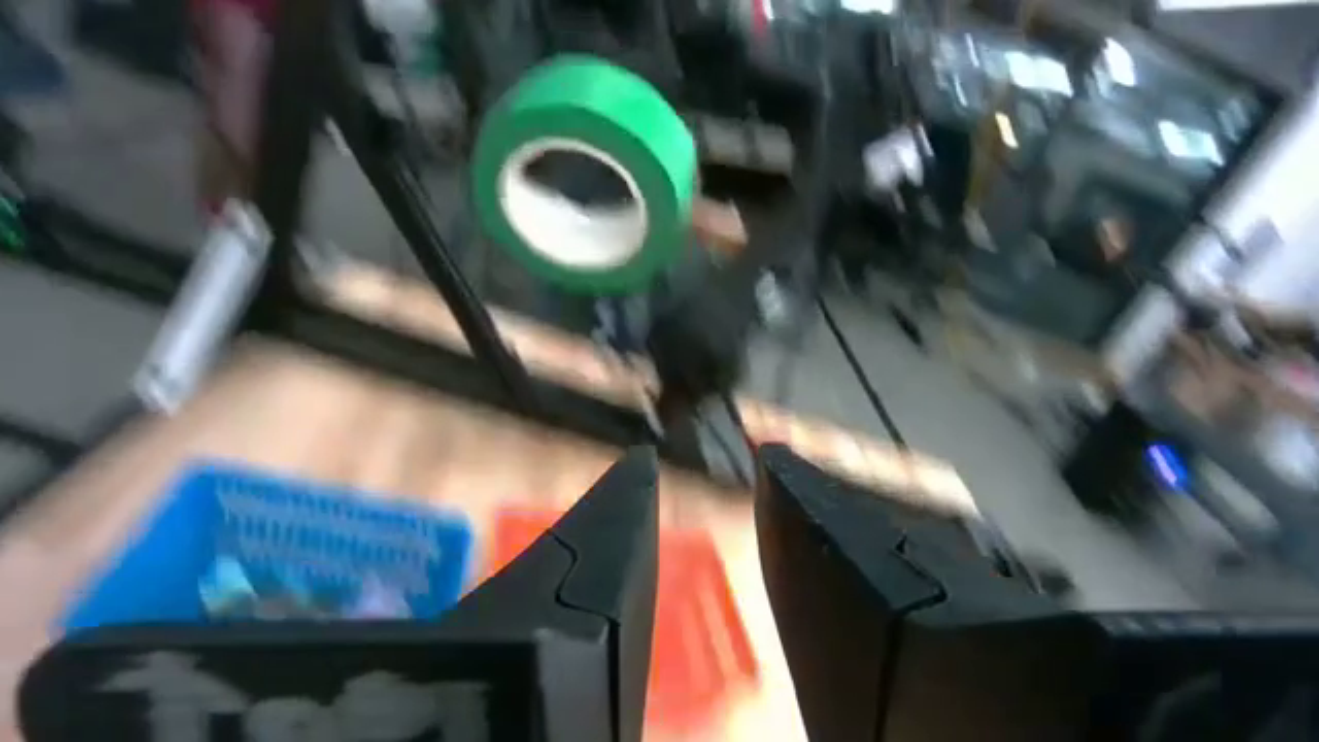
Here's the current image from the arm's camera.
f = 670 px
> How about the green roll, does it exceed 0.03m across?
Yes.
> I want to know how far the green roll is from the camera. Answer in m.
0.175m.
